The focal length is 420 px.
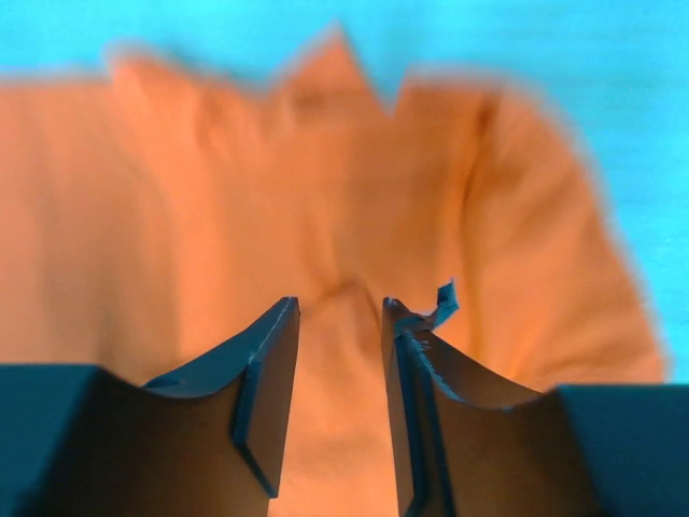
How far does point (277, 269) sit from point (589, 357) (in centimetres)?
15.2

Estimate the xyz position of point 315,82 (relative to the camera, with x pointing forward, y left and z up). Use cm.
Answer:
(19.6, 1.4, 8.2)

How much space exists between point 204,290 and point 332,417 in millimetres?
97

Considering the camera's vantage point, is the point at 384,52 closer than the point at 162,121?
Yes

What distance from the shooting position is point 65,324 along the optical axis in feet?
0.855

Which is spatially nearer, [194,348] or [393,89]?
[393,89]

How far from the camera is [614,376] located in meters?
0.185

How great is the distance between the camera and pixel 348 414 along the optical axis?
22.1 centimetres

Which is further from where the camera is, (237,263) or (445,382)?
(237,263)

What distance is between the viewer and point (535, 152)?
0.177 metres

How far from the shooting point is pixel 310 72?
7.69 inches

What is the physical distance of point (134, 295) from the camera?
9.56 inches

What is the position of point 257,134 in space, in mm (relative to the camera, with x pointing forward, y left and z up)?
(207, 43, 61)

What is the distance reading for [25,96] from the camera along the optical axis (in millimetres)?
238

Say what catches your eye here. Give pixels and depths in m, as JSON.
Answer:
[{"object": "orange cloth", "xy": [215, 183], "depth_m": 0.217}]

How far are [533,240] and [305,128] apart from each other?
11.6 cm

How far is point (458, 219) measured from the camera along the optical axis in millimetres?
190

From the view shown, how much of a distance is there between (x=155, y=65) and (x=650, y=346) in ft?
0.882
